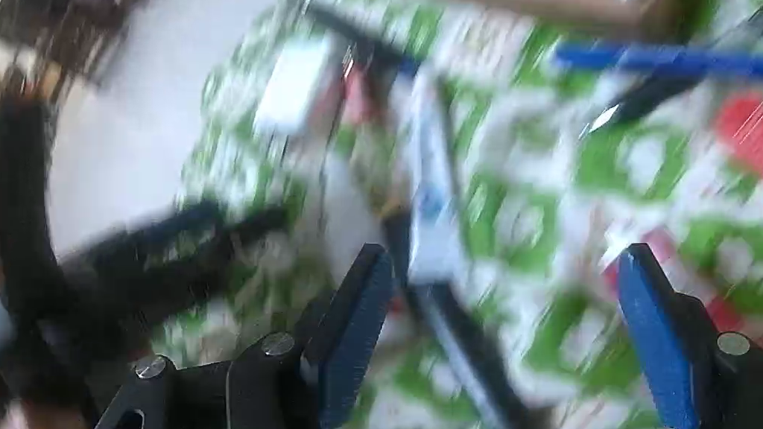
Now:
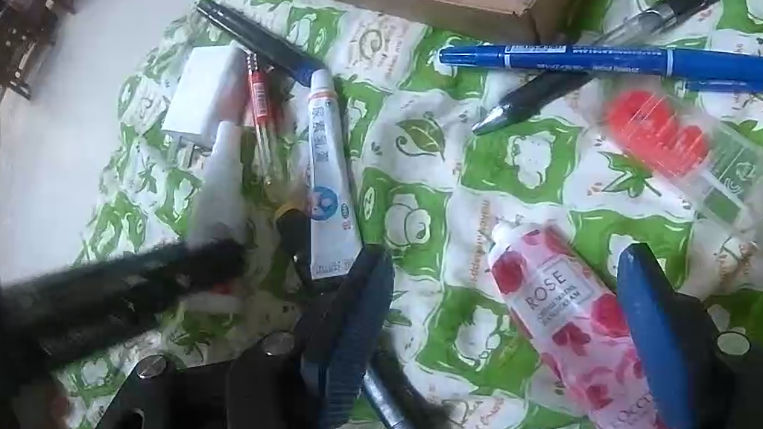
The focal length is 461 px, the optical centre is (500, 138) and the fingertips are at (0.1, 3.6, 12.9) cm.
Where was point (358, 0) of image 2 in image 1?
out of view
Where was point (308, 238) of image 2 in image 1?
[410, 238]
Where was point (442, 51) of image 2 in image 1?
[554, 49]
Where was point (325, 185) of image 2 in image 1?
[430, 185]
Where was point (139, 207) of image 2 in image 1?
[228, 200]
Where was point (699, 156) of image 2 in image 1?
out of view
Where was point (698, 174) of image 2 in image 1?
out of view
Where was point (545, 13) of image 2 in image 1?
[657, 14]
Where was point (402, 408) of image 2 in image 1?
[501, 408]
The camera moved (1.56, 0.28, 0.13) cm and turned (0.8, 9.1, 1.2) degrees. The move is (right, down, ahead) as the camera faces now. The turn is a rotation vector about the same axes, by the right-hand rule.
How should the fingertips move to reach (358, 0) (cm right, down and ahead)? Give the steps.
In image 1: out of view, so can't triangulate
Estimated depth ≈ 21.0 cm
Right of the camera ≈ -6.9 cm
Down from the camera ≈ -6.7 cm
From the fingertips = (right, down, depth) - fingertips = (-6.9, -6.7, 21.0) - (0.1, 3.6, 12.9) = (-7.0, -10.3, 8.1) cm
If I closed now, would that point be between the fingertips? no
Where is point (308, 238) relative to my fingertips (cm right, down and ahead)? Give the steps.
In image 1: (410, 238)
Lens distortion: too large to triangulate
Estimated depth ≈ 18.2 cm
Right of the camera ≈ -8.2 cm
Down from the camera ≈ 4.3 cm
From the fingertips = (right, down, depth) - fingertips = (-8.2, 4.3, 18.2) - (0.1, 3.6, 12.9) = (-8.3, 0.7, 5.3) cm
If I closed now, would that point be between the fingertips? no
